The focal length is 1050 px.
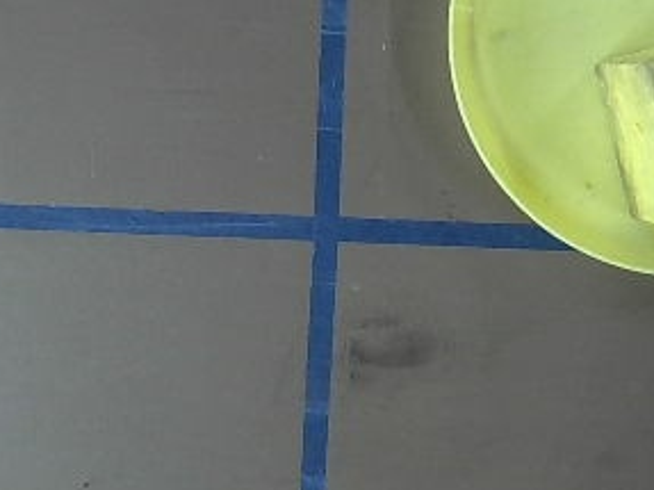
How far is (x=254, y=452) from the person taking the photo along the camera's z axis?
428mm

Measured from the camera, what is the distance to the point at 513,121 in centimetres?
41.0

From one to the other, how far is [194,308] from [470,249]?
112 millimetres

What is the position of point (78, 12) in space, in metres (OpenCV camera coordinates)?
(-0.096, -0.090, 0.401)

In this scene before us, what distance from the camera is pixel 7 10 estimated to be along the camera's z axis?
400 mm

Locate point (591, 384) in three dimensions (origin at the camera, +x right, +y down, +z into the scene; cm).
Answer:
(10.5, 5.5, 42.9)

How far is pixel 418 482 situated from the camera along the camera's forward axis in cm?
43.2

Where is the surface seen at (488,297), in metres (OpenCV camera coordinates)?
(0.064, 0.021, 0.423)

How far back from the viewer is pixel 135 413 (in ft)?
1.391

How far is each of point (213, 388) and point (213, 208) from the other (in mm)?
73

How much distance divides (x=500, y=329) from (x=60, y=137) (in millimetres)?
190

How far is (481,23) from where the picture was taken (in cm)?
40.4

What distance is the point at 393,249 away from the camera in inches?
16.49

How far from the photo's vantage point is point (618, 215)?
41.5 centimetres

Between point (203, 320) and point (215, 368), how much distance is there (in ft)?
0.066

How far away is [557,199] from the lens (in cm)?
41.1

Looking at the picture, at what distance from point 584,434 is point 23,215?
0.788 feet

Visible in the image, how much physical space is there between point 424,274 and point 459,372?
0.042 metres
